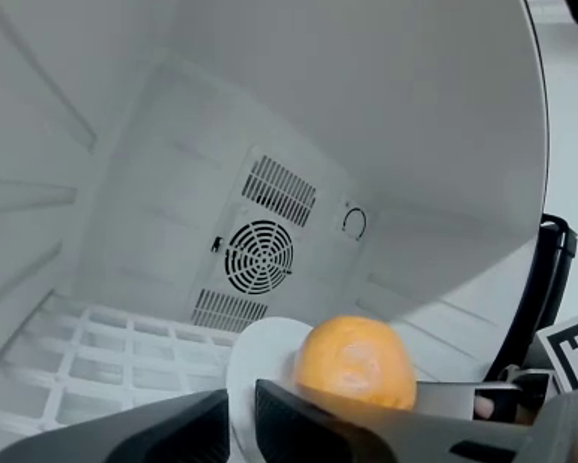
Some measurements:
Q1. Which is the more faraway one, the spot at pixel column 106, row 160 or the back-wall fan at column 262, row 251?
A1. The back-wall fan at column 262, row 251 is the more distant one.

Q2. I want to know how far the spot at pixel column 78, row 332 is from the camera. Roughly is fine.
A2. About 10 cm.

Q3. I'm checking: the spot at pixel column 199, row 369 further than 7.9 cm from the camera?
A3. yes

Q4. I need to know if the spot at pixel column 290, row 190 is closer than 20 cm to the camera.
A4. no

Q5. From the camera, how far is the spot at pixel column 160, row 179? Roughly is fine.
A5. That's 17 cm.

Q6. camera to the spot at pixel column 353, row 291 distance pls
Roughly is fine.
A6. Looks like 33 cm.

